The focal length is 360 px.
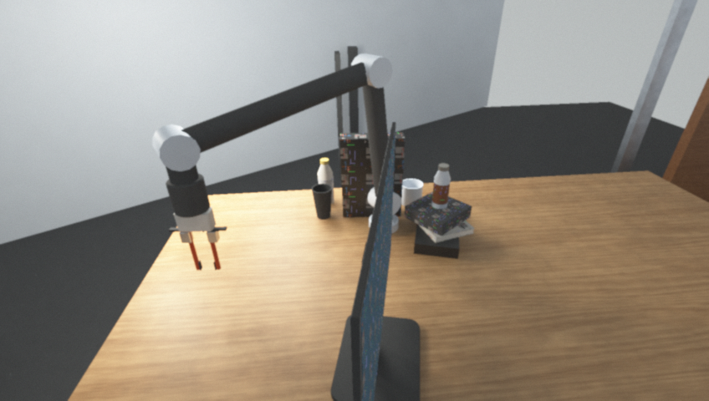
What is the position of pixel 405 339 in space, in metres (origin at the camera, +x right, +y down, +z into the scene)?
(0.113, 0.305, 0.780)

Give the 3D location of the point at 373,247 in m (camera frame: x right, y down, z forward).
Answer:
(0.021, 0.053, 0.398)

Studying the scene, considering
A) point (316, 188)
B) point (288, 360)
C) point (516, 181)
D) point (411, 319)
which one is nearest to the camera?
point (288, 360)

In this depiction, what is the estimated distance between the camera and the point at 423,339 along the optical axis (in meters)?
0.791

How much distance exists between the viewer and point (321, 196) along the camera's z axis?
1173mm

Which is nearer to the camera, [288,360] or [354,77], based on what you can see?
[288,360]

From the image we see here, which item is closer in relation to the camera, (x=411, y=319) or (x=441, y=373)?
(x=441, y=373)

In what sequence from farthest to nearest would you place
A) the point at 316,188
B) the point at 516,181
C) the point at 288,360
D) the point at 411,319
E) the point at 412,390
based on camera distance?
the point at 516,181
the point at 316,188
the point at 411,319
the point at 288,360
the point at 412,390

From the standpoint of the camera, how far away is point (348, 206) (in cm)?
121.5

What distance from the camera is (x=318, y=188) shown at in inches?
48.23

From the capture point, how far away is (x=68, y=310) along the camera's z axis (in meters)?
2.093

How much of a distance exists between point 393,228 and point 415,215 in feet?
0.310

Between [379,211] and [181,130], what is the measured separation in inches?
18.75

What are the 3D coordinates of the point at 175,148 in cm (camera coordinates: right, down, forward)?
(-34.1, -9.9, 67.7)

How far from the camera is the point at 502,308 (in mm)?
865

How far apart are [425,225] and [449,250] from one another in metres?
0.100

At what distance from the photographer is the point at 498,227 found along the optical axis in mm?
1166

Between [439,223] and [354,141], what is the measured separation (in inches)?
14.05

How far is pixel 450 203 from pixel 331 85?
53.1 centimetres

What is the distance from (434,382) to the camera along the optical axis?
0.704 m

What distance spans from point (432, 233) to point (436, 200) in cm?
10.2

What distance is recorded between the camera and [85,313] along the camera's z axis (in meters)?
2.068
